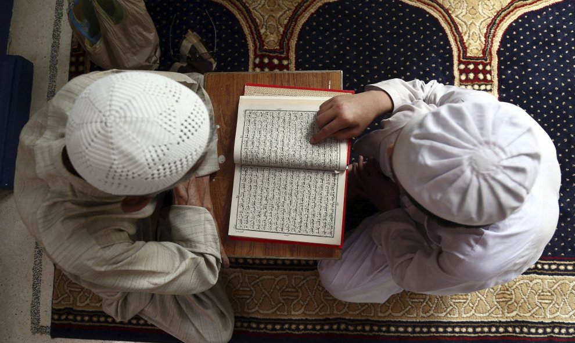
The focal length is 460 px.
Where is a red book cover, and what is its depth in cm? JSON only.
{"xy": [296, 93], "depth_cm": 95.3}
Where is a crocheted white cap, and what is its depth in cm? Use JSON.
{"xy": [136, 133], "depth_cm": 60.5}
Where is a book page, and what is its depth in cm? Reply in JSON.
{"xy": [288, 204], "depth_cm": 93.2}
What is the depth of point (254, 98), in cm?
95.1
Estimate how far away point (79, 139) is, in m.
0.613
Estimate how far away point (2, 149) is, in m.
1.262
